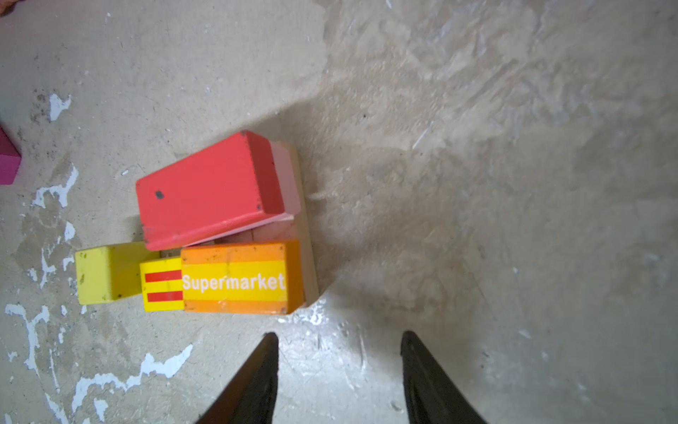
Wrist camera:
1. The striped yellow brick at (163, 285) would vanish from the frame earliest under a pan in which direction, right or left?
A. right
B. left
A
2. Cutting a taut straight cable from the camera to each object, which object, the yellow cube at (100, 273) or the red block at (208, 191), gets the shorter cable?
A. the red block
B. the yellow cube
A
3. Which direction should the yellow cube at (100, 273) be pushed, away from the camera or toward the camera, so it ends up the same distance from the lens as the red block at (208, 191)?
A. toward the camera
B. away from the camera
A
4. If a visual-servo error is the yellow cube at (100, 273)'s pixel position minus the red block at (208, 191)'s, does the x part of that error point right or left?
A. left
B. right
A
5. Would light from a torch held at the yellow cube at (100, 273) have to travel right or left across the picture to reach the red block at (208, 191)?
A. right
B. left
A
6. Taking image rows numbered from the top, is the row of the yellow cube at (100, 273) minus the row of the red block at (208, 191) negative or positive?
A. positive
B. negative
A
